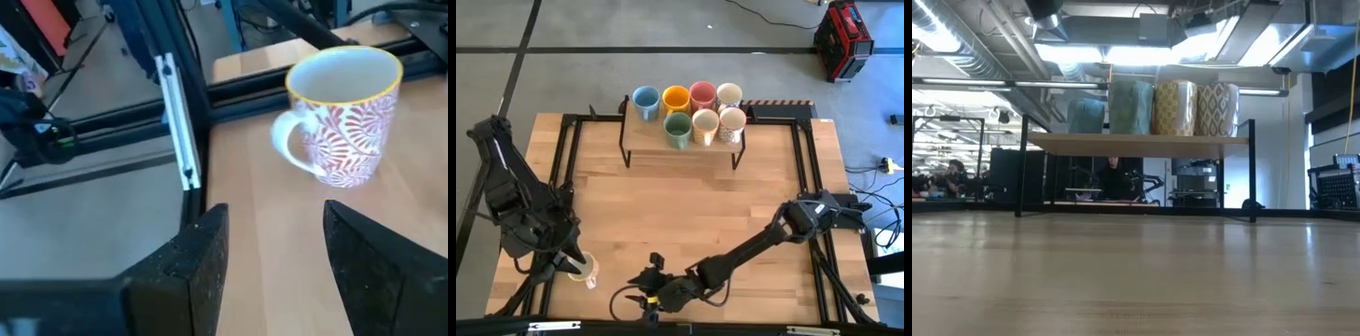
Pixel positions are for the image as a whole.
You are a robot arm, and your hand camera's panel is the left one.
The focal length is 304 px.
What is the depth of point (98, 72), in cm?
270.2
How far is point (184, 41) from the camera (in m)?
0.327
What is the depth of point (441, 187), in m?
0.267
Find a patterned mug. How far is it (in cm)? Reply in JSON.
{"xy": [343, 118], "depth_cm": 21.9}
